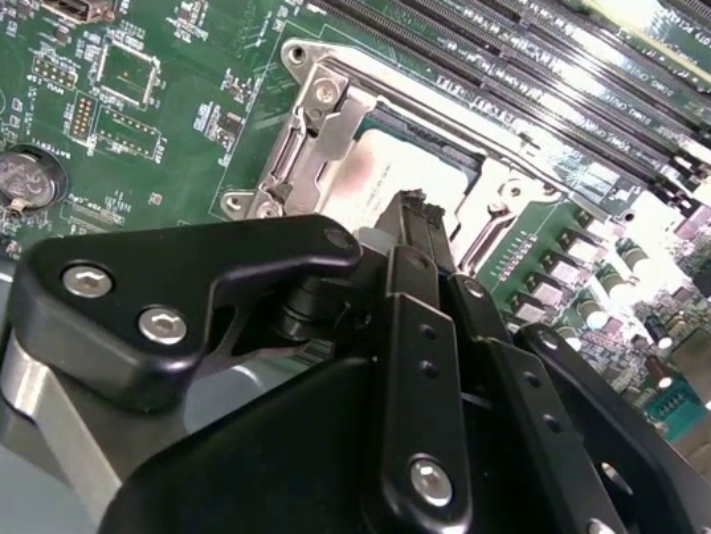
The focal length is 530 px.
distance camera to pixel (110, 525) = 55 millimeters
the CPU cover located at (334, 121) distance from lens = 161 millimeters
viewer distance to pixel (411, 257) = 128 millimeters
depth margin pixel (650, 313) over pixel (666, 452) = 106 millimeters
